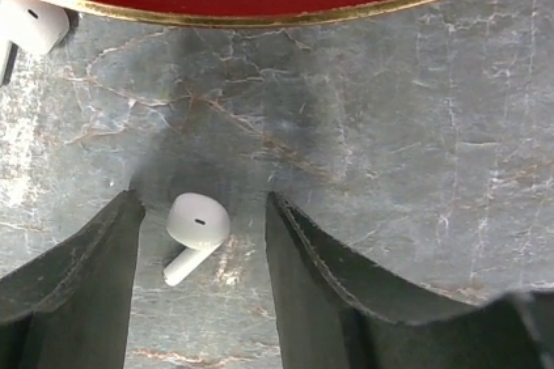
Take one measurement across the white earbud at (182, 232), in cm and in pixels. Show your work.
Actual span ≈ 1.7 cm
Edges: (168, 218), (207, 257)
Span in the image = √((207 - 168)² + (257 - 218)²) = 55 px
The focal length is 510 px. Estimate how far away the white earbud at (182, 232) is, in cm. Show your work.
Distance from the camera = focal length × actual span / span in the image = 510 × 1.7 / 55 = 15.8 cm
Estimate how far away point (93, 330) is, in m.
0.088
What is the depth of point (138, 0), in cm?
11.3
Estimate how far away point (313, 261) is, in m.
0.092
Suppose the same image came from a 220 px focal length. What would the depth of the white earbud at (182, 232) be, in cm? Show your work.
Distance from the camera = focal length × actual span / span in the image = 220 × 1.7 / 55 = 6.8 cm
